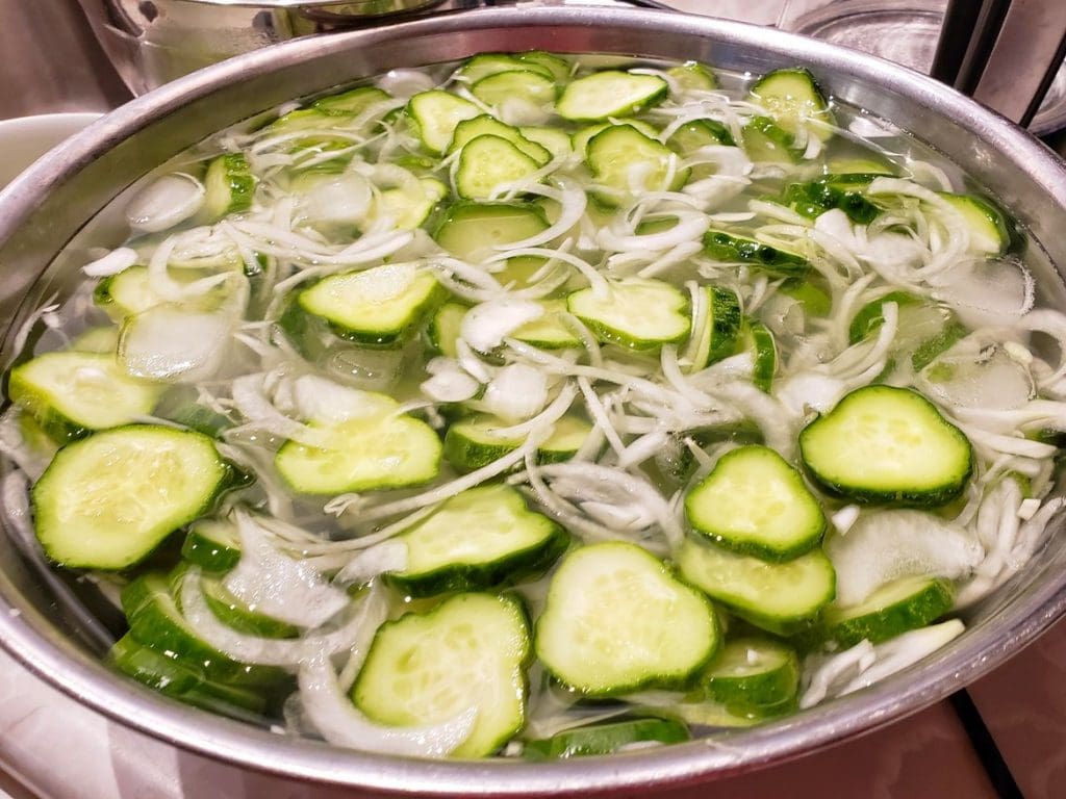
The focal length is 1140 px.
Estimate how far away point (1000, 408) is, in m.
0.322
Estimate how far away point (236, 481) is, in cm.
30.0
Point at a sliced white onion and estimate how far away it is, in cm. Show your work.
Pixel: (366, 730)
Edge pixels: (301, 697), (460, 744)
Apparent size = sqrt((460 - 301)**2 + (744 - 697)**2) = 166 px
Actual size ~ 3.7 cm
Distance = focal length * actual size / apparent size = 1140 * 3.7 / 166 = 25.4 cm
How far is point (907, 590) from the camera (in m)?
0.279
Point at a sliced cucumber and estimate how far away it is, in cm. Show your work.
Pixel: (124, 493)
Edge pixels: (36, 532), (218, 455)
Apparent size = sqrt((218 - 36)**2 + (532 - 455)**2) = 198 px
Actual size ~ 5.0 cm
Distance = focal length * actual size / apparent size = 1140 * 5.0 / 198 = 28.8 cm
